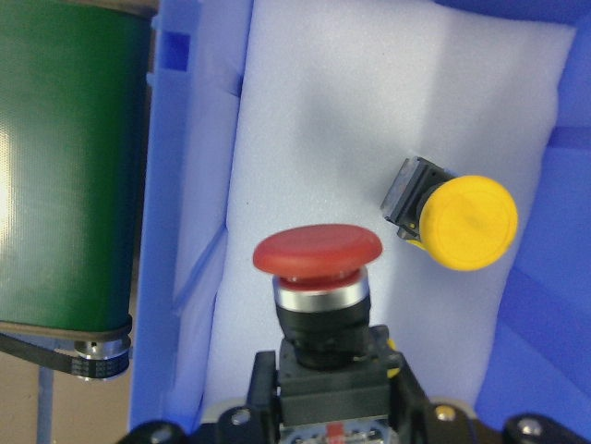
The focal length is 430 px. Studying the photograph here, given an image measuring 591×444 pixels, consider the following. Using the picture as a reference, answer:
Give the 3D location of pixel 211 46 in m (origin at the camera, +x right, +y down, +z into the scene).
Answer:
(-0.028, -0.057, 0.140)

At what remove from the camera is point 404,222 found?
20.7 centimetres

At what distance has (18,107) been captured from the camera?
18.9cm

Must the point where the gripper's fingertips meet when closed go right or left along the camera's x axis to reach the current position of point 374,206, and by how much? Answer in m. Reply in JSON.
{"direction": "right", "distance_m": 0.032}

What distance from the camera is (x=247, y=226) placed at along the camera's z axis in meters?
0.24

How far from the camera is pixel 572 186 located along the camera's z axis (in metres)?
0.22

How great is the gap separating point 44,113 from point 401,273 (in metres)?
0.20

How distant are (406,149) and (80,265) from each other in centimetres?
17.8

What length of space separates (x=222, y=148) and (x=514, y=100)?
160 millimetres

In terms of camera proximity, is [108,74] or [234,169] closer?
[108,74]

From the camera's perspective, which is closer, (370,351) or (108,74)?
(370,351)

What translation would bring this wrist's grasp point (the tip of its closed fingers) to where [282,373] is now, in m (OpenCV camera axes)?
(-0.016, -0.012, -0.029)

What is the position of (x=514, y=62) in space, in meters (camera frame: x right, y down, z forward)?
(0.116, -0.085, 0.228)

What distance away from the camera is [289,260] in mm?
129

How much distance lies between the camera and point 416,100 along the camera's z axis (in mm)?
232

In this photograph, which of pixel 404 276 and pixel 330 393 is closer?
pixel 330 393

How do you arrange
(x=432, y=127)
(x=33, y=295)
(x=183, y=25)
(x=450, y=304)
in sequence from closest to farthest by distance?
(x=183, y=25) → (x=33, y=295) → (x=432, y=127) → (x=450, y=304)

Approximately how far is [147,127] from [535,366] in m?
0.23

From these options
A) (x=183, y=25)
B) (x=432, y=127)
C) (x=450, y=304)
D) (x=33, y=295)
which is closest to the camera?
(x=183, y=25)

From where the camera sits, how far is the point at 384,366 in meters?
0.13

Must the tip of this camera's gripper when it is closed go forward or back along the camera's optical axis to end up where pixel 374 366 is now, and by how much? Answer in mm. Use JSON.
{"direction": "back", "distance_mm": 28}

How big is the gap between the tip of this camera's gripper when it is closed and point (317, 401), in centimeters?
3.8

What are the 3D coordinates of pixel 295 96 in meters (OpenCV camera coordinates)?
(-0.001, -0.067, 0.229)

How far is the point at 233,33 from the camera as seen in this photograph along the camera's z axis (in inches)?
7.13

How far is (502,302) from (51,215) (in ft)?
0.82

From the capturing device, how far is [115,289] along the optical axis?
215mm

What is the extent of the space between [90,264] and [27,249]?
29 mm
